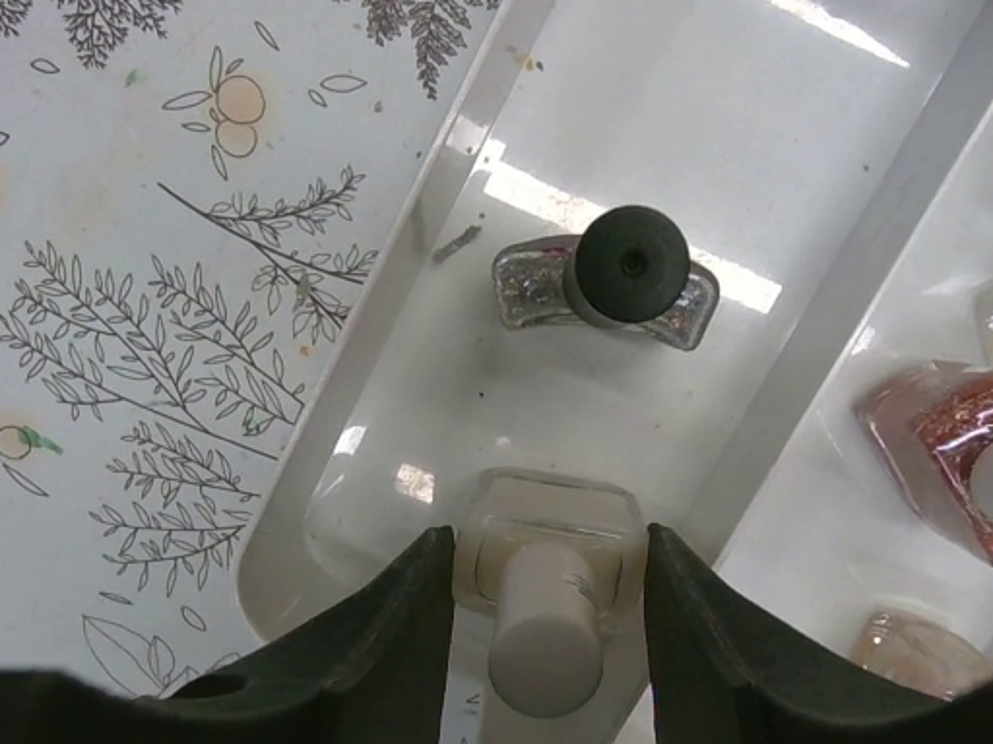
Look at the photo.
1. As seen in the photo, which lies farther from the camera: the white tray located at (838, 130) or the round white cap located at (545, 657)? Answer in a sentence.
The more distant is the white tray.
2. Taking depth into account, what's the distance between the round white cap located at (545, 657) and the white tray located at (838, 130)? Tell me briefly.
Around 12.5 cm, point to point.
